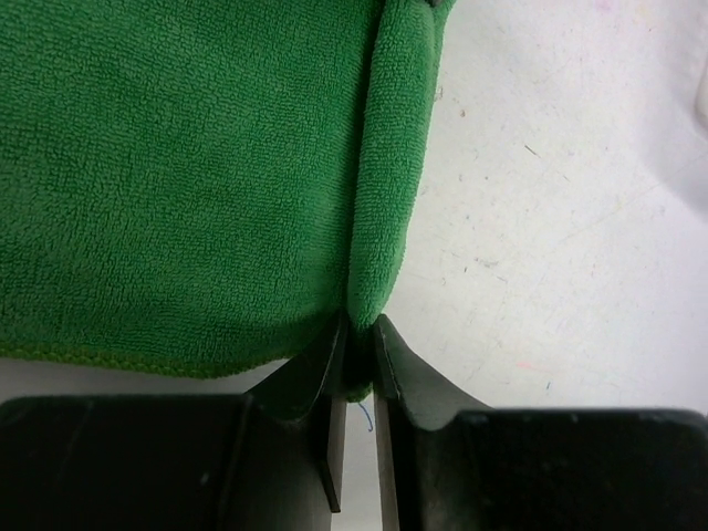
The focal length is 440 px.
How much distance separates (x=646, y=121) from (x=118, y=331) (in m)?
0.297

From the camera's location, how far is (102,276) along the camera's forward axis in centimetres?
11.6

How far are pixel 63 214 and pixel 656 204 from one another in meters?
0.328

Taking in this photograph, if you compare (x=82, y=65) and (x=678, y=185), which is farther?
(x=678, y=185)

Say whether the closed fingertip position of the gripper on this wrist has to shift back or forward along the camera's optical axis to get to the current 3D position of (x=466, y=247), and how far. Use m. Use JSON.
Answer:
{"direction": "forward", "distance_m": 0.050}

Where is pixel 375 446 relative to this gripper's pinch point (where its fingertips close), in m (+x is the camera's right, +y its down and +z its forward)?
(0.007, 0.061, 0.048)

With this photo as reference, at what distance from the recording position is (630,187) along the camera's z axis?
0.870 ft

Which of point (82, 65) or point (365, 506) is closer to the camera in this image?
point (82, 65)

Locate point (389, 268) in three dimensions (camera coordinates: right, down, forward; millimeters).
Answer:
(9, -1, 141)

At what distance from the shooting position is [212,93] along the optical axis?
0.398ft

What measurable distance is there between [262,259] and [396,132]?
58 millimetres

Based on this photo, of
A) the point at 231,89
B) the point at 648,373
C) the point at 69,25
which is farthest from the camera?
the point at 648,373

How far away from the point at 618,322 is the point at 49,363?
1.042 feet

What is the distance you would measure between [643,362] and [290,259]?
12.40 inches

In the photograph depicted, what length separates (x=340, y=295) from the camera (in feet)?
0.510

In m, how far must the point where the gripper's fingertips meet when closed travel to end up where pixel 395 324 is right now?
0.041

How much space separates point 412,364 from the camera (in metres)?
0.098

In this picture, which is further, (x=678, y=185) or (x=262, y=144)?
(x=678, y=185)

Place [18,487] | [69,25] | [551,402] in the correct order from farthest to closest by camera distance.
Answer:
[551,402]
[69,25]
[18,487]

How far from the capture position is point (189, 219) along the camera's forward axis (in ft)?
0.411

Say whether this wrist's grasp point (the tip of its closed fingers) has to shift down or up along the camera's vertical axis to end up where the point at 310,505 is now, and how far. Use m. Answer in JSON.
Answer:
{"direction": "down", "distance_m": 0.019}

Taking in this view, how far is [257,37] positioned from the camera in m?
0.125

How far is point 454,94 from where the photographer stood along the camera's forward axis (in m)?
0.176

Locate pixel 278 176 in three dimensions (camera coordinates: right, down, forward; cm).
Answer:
(-2.6, -3.0, 13.5)

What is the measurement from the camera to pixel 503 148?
199 millimetres

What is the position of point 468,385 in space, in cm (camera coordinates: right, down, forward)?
(5.4, 5.8, 22.3)

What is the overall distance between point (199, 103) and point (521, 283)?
0.176 m
